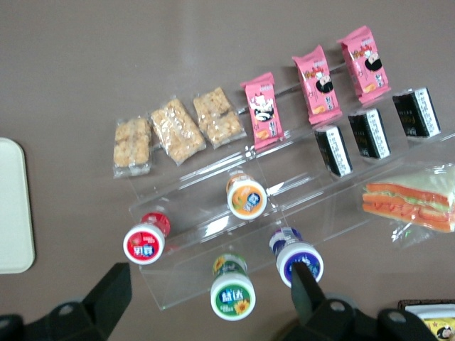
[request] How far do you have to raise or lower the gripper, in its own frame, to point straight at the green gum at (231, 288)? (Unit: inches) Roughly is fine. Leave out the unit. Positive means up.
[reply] -4
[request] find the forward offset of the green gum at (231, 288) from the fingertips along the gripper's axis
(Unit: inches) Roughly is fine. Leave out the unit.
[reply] 6
